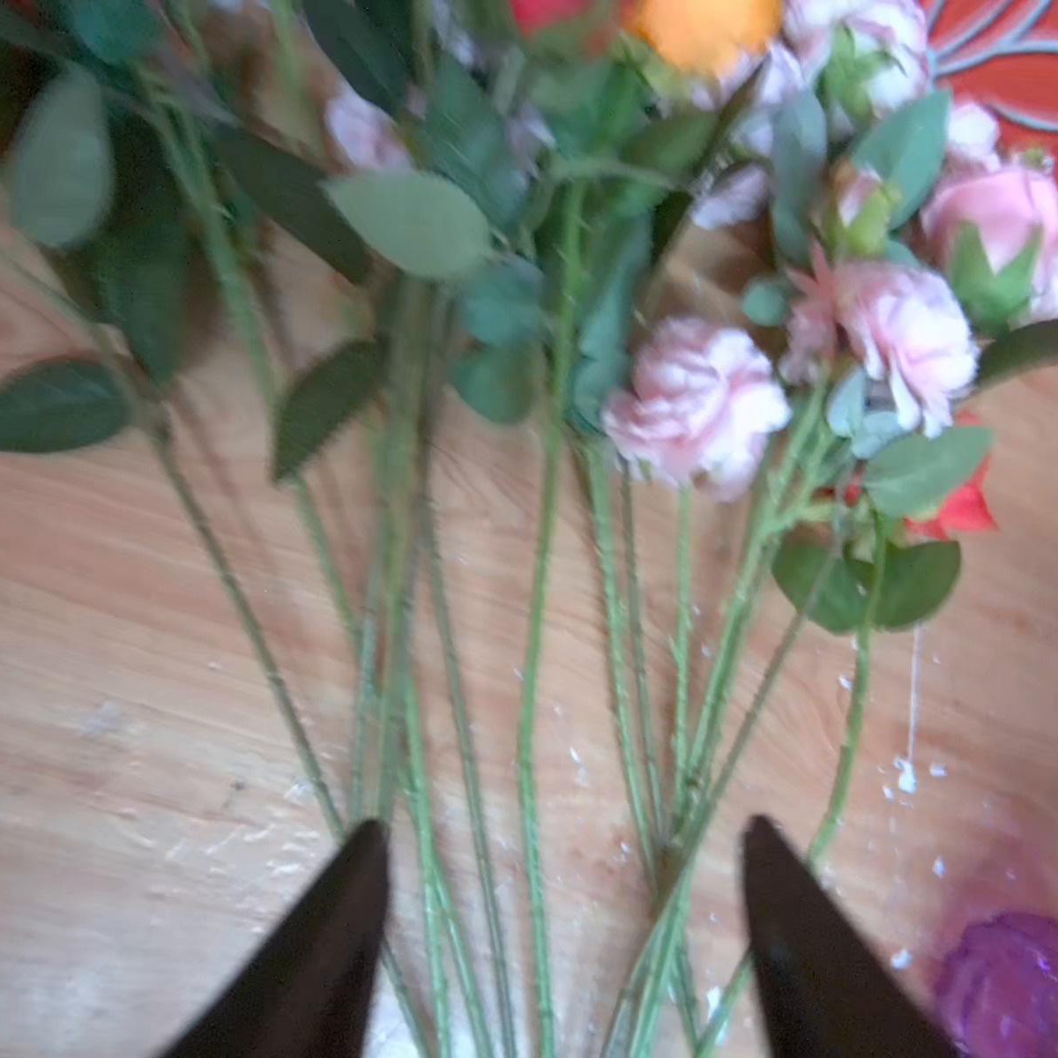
> If a zoomed-in crop is centered on the pink bloom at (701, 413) and I want it on the purple vase instead, which way do I slide the crop, left or right?
right
> A pointer held at the purple vase should indicate the pink bloom. Which way in the image does it aim horizontally, right or left?
left
> If paint floods the photo upward from the bottom, does the pink bloom stay clear of it longer than the purple vase?
yes
> A horizontal line sweeps down the photo from the top edge. Which of the pink bloom or the purple vase does it touch first?
the pink bloom
